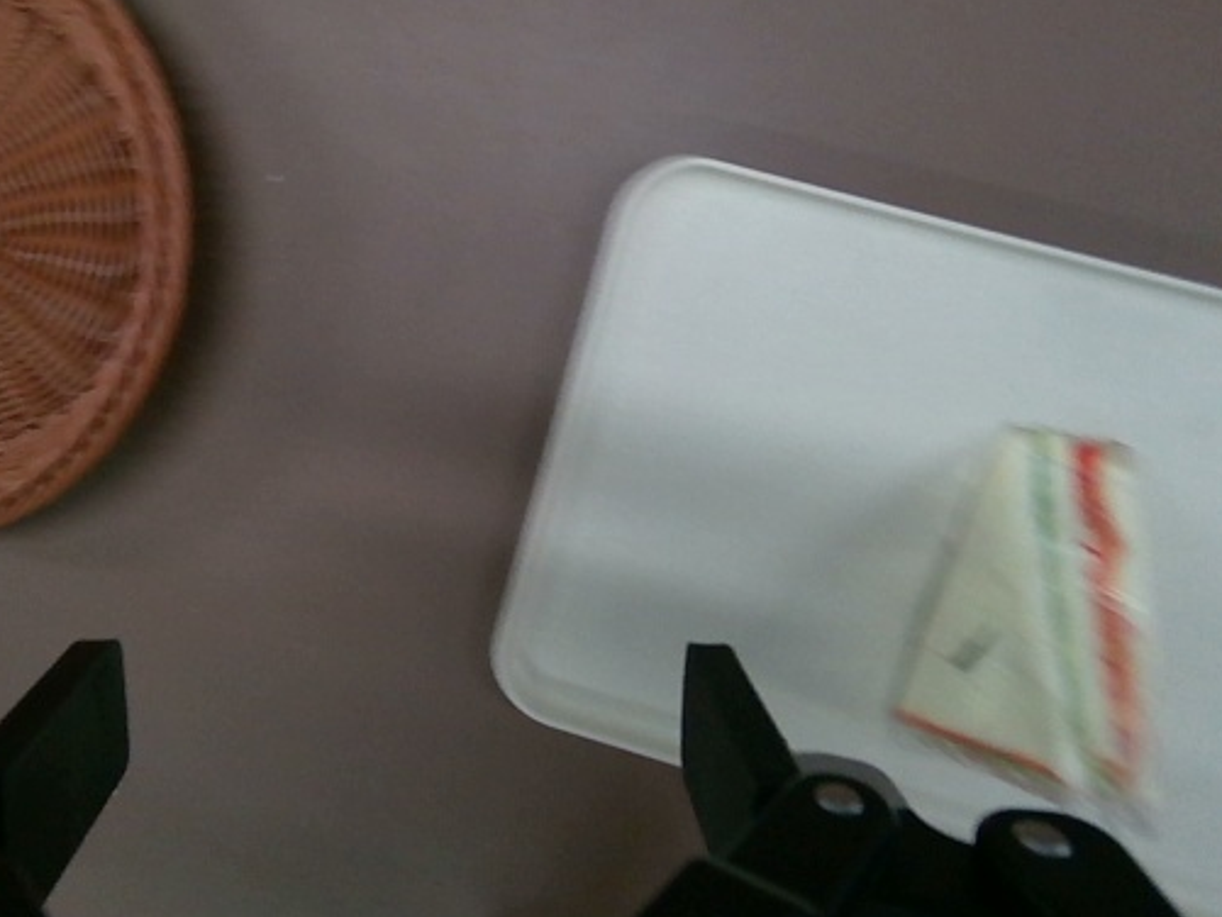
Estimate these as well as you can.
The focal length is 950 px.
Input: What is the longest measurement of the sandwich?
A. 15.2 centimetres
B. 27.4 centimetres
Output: A
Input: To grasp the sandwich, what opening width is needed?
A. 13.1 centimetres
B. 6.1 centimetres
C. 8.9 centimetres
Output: C
